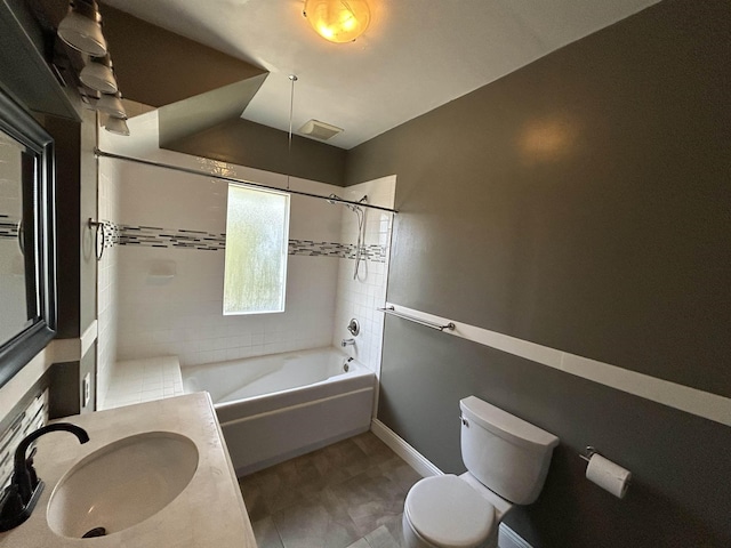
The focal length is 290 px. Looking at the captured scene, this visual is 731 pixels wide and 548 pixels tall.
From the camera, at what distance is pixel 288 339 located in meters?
2.99

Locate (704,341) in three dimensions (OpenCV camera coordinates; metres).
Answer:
(1.22, 0.24, 1.03)

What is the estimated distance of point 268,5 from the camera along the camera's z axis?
50.3 inches

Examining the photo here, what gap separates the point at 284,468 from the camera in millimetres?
2088

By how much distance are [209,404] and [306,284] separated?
1836 mm

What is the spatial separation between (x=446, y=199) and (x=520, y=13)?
98 centimetres

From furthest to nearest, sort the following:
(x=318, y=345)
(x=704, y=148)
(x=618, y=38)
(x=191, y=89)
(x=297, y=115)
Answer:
1. (x=318, y=345)
2. (x=297, y=115)
3. (x=191, y=89)
4. (x=618, y=38)
5. (x=704, y=148)

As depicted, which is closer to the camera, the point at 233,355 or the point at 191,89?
the point at 191,89

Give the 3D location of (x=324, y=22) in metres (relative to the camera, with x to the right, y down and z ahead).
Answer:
(-0.18, -1.10, 1.25)

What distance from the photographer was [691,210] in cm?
106

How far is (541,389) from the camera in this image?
1.47 m

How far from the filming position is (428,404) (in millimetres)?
2082

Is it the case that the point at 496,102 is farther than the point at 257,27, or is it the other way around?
the point at 496,102

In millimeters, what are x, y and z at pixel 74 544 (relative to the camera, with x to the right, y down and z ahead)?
(-657, 611, 650)

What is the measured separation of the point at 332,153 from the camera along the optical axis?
302 centimetres

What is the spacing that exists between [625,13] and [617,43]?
10 centimetres

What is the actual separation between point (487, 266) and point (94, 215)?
209cm

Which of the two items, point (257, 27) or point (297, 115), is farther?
point (297, 115)

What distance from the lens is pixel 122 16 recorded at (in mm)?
1354

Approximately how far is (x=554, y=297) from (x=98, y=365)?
242 cm

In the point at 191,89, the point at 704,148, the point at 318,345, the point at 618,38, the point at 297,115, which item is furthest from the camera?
the point at 318,345

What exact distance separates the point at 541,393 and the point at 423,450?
3.51ft

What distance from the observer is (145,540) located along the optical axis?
26.2 inches
